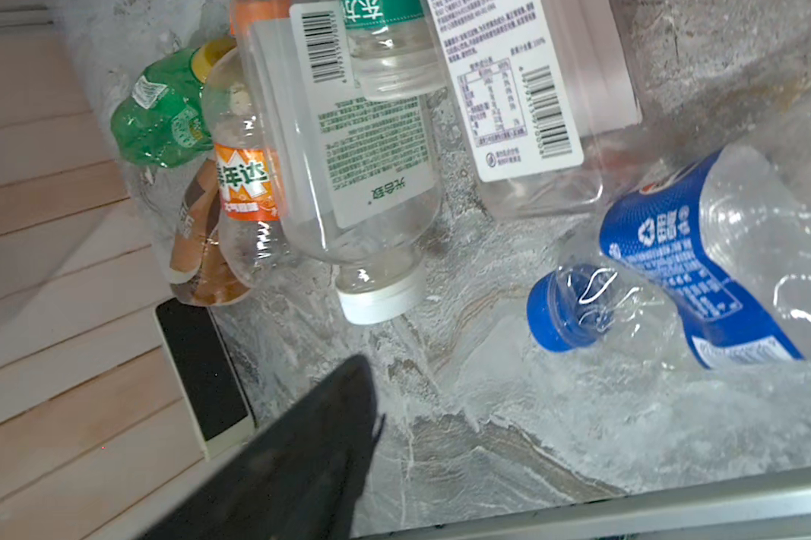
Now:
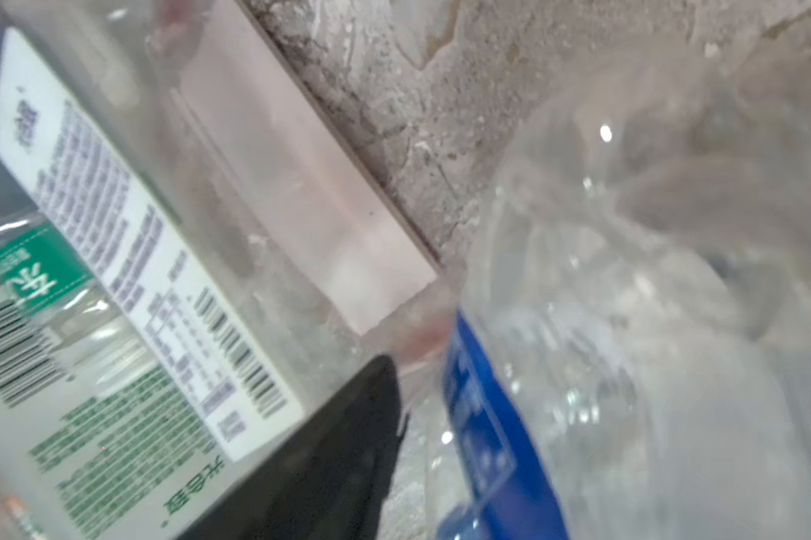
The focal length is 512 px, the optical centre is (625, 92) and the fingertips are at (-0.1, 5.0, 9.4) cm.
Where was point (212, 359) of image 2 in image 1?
[516, 111]
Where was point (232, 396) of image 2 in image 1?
[519, 138]
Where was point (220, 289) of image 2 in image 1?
[559, 70]
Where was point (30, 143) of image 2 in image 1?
out of view
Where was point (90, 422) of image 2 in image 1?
[348, 115]
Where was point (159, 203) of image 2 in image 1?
[540, 5]
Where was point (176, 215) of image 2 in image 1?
[547, 16]
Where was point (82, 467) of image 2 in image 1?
[338, 141]
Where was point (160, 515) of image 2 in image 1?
[368, 196]
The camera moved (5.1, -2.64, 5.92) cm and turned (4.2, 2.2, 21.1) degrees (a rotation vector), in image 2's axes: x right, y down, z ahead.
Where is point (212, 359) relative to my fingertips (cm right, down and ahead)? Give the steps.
Match in image 1: (516, 111)
Lens distortion: small
With the camera's turn undone = (516, 111) rotated by (-4.2, -2.2, -21.1) degrees = (516, 191)
Shift in x = 516 - 212 = 304 px
Pixels from centre = 516 - 625 = -109 px
Depth = (focal length × move right - pixels from centre × move ahead) / shift = (512 × 5.1 - (-109) × 5.92) / 304 = (2611.2 - (-645.28)) / 304 = 3256.48 / 304 = 10.7 cm
Right of the camera ≈ -8.6 cm
Down from the camera ≈ 5.3 cm
From the fingertips = (right, down, depth) - fingertips = (-8.6, 5.3, 10.7) - (-0.1, 5.0, 9.4) = (-8.5, 0.3, 1.3) cm
Between the fingers? no
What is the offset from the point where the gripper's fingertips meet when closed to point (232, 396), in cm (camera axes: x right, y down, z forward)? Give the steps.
Match in image 1: (519, 138)
Lens distortion: small
With the camera's turn undone = (519, 138) rotated by (-4.2, -2.2, -21.1) degrees = (529, 215)
Shift in x = 529 - 232 = 297 px
Pixels from centre = 529 - 625 = -96 px
Depth = (focal length × move right - pixels from centre × move ahead) / shift = (512 × 5.1 - (-96) × 5.92) / 297 = (2611.2 - (-568.32)) / 297 = 3179.52 / 297 = 10.7 cm
Right of the camera ≈ -8.2 cm
Down from the camera ≈ 6.0 cm
From the fingertips = (right, down, depth) - fingertips = (-8.2, 6.0, 10.7) - (-0.1, 5.0, 9.4) = (-8.1, 1.0, 1.3) cm
Between the fingers? no
